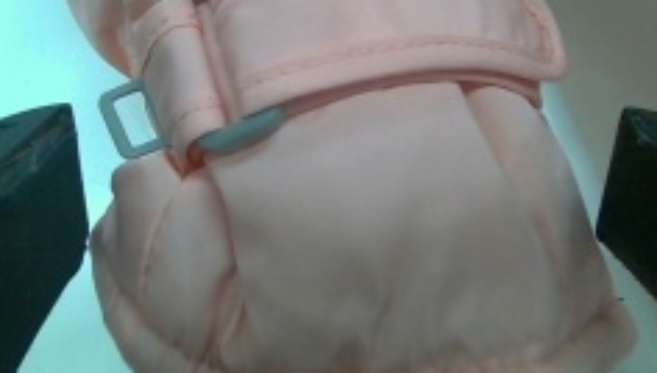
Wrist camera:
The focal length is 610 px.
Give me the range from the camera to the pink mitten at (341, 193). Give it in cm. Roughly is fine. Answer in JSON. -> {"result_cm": 8}
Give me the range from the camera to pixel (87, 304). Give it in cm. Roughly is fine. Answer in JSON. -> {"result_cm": 17}
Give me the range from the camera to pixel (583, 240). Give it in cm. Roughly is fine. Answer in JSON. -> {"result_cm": 8}
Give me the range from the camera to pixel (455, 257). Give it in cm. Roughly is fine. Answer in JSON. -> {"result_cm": 8}
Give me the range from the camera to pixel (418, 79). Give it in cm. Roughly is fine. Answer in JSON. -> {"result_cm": 8}
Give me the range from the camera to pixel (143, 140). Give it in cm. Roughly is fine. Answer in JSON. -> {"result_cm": 17}
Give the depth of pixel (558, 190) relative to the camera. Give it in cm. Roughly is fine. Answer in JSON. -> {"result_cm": 8}
